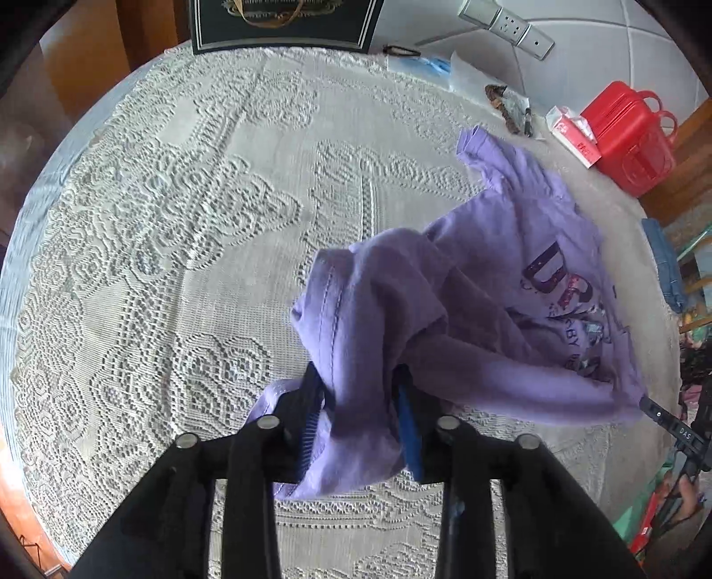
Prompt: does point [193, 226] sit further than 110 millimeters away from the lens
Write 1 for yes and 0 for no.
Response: 1

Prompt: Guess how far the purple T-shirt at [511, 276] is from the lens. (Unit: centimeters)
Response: 20.9 centimeters

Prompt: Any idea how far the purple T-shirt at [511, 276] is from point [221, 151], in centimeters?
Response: 27.8 centimeters

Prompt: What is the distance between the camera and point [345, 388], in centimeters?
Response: 10.3 centimeters

